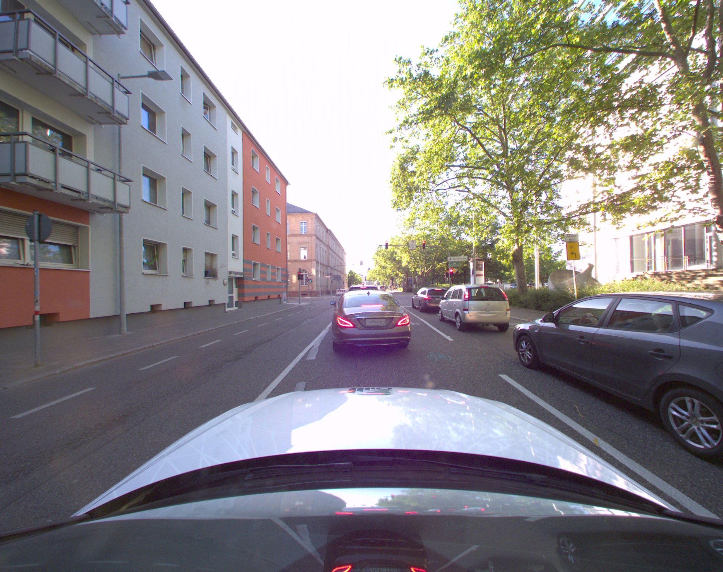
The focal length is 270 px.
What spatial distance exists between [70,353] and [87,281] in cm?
265

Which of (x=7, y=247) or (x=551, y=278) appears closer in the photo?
(x=7, y=247)

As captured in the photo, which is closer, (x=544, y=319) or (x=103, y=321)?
(x=544, y=319)

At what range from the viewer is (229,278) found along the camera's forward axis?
16.9m

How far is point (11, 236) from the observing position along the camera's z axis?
6650mm

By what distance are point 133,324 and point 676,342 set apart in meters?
13.7

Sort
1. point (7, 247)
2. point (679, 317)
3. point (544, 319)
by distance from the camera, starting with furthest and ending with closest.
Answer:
point (7, 247) → point (544, 319) → point (679, 317)

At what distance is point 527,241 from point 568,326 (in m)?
16.2

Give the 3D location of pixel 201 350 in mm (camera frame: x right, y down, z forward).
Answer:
(-4243, 1683, 6957)

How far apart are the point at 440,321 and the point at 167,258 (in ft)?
39.0

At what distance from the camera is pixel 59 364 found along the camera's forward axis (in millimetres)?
5782

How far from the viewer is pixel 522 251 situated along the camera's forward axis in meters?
20.2

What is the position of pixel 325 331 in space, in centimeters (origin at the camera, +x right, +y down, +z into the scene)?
(-145, 163, 945)

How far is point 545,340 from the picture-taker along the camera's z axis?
453 centimetres

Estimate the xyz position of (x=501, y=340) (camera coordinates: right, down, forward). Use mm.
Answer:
(3773, 1546, 7572)

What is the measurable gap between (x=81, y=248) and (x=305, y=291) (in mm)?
36410

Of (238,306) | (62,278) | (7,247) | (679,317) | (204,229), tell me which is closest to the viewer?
(679,317)

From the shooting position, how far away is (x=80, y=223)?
7.98 metres

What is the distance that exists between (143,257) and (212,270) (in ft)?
15.7

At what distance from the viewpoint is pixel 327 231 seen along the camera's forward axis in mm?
57205

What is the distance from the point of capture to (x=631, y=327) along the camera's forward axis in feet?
10.5

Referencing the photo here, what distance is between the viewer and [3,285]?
630 centimetres
